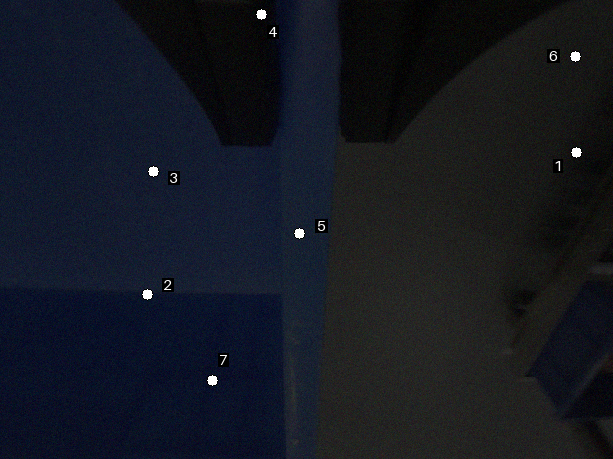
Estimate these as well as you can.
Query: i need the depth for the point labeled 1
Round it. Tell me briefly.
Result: Around 127 centimetres.
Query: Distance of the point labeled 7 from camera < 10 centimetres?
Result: nope
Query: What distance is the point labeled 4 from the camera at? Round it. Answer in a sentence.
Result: It's about 8 centimetres away.
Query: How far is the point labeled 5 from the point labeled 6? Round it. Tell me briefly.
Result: About 120 centimetres.
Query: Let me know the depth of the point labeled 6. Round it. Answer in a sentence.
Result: I'd estimate 107 centimetres.
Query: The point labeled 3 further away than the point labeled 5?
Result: yep
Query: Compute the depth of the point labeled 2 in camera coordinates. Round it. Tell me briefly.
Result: About 35 centimetres from the camera.
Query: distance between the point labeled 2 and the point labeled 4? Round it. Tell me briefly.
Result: Roughly 30 centimetres in a straight line.
